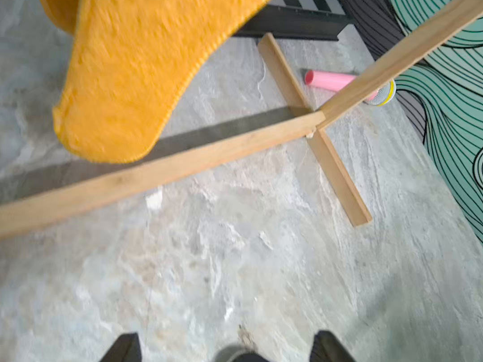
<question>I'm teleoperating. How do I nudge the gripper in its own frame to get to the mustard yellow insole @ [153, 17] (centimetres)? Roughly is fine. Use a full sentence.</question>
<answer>Using the gripper's own axes, the move from the fingertips to the mustard yellow insole @ [153, 17] is 3 cm left, 9 cm up and 8 cm forward.</answer>
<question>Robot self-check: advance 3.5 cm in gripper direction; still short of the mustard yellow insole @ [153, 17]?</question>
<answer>yes</answer>
